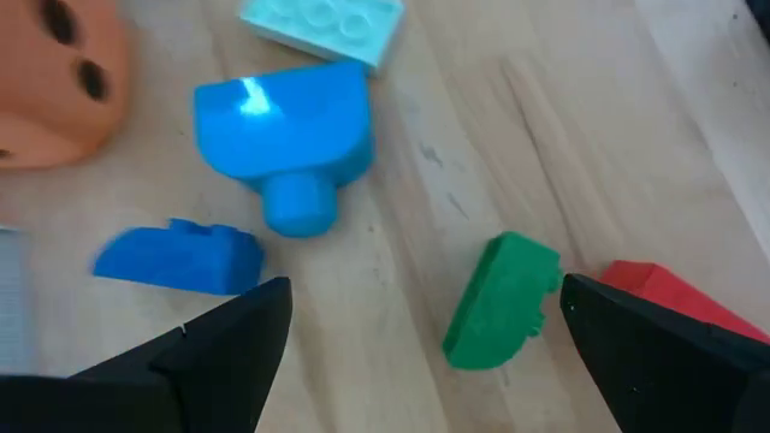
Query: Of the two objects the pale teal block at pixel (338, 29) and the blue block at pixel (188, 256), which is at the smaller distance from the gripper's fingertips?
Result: blue block
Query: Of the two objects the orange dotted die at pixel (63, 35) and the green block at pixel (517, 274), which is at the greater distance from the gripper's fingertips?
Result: orange dotted die
